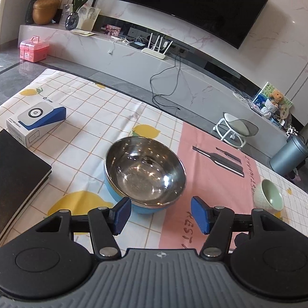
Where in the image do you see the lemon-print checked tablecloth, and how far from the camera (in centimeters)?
[94, 118], 38.9 centimeters

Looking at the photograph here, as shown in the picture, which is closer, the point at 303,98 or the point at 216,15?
the point at 216,15

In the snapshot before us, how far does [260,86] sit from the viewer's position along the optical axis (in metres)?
1.385

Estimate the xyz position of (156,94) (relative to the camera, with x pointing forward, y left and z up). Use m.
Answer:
(1.466, -0.017, 0.511)

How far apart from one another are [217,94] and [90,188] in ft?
4.432

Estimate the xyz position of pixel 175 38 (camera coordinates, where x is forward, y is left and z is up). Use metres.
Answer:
(1.331, -0.183, 1.029)

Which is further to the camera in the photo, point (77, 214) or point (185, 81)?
point (185, 81)

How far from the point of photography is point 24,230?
0.604ft

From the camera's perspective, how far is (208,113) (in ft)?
4.806

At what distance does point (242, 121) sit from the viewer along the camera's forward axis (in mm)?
1123

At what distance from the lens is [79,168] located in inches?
11.43

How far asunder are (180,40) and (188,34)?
9.6 centimetres

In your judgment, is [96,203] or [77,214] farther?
[96,203]

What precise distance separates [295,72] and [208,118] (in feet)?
3.465

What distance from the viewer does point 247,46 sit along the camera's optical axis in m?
1.185

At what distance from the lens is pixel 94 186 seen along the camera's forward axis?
279 millimetres

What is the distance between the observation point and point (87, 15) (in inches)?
48.28

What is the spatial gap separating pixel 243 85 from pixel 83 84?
5.030ft
